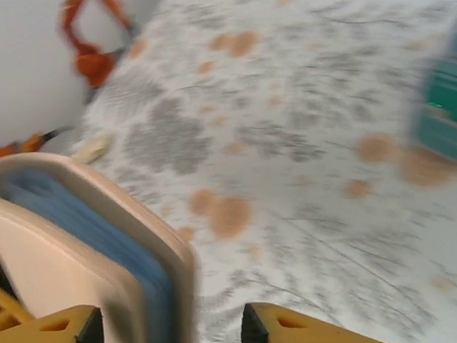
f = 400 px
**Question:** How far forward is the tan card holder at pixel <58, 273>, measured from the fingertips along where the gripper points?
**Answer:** That'd be 1.5 cm.

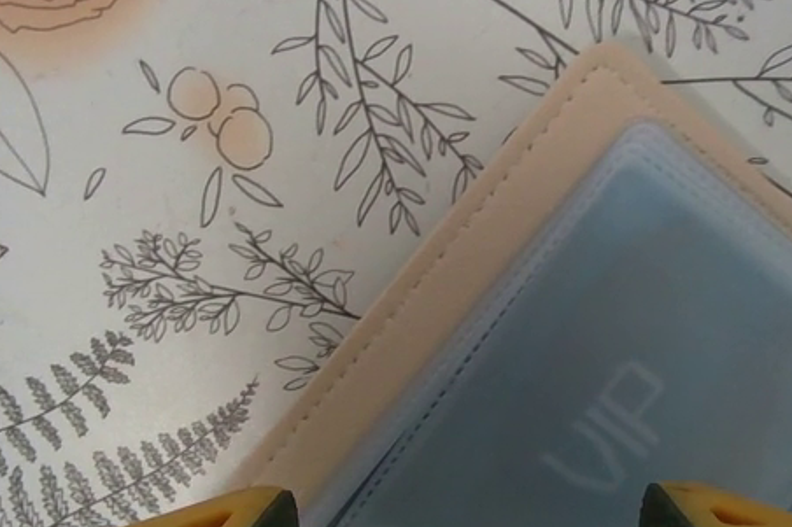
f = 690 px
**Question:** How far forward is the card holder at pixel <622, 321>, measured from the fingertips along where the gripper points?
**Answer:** That'd be 2.0 cm.

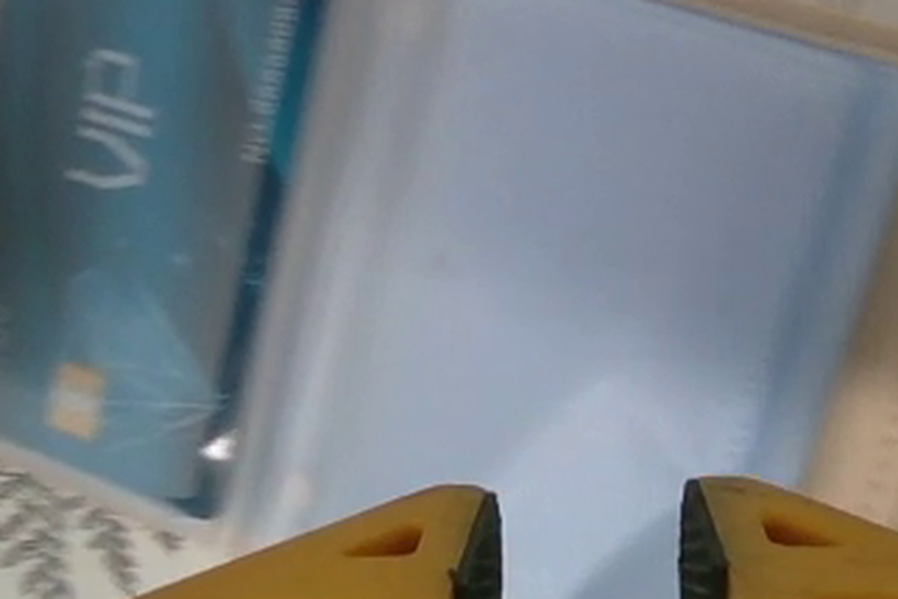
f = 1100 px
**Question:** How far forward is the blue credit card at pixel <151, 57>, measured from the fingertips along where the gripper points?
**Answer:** That'd be 8.0 cm.

